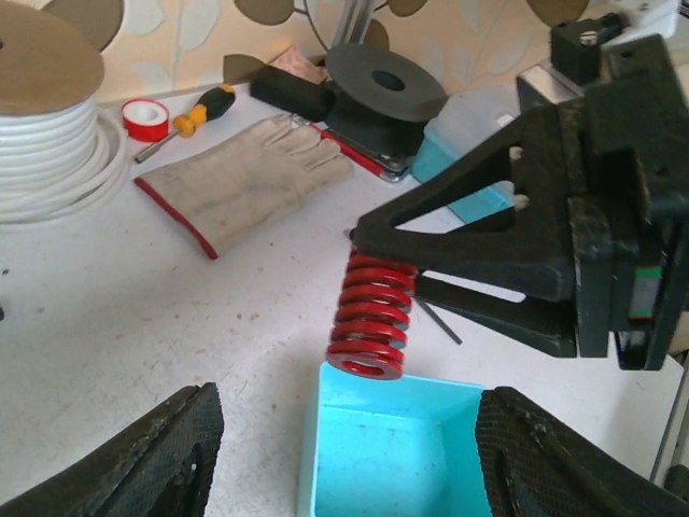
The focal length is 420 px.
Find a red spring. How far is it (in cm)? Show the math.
Location: (371, 318)
Opposite edges: (339, 308), (408, 324)
Span in pixels = sqrt((408 - 339)^2 + (324 - 308)^2) = 71 px
Actual span: about 2.6 cm
Distance = focal length * actual span / span in pixels = 420 * 2.6 / 71 = 15.4 cm
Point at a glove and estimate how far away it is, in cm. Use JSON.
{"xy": [259, 177], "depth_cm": 48.3}
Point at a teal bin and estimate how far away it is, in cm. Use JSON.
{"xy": [391, 449], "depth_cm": 35.8}
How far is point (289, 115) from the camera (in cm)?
58.5
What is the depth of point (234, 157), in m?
0.488
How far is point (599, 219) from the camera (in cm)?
10.2
